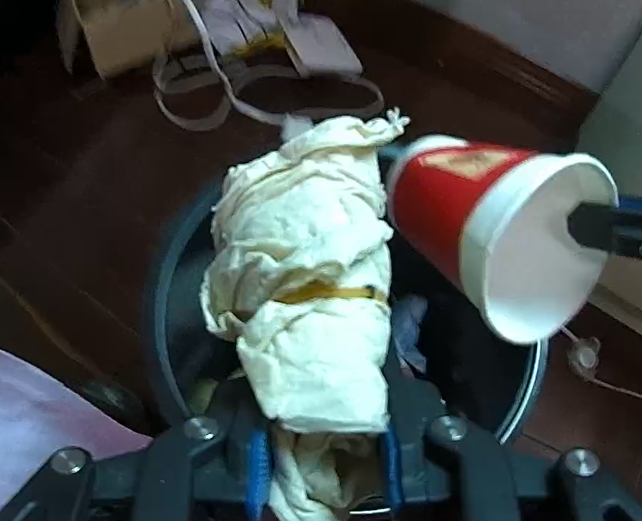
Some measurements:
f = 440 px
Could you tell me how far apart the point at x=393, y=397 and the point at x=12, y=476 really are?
about 178 mm

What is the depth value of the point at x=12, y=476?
about 145 mm

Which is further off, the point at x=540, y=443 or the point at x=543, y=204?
the point at x=540, y=443

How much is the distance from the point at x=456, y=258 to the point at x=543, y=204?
about 52 mm

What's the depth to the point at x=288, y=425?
about 83 mm

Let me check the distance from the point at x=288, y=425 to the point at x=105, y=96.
about 703 mm

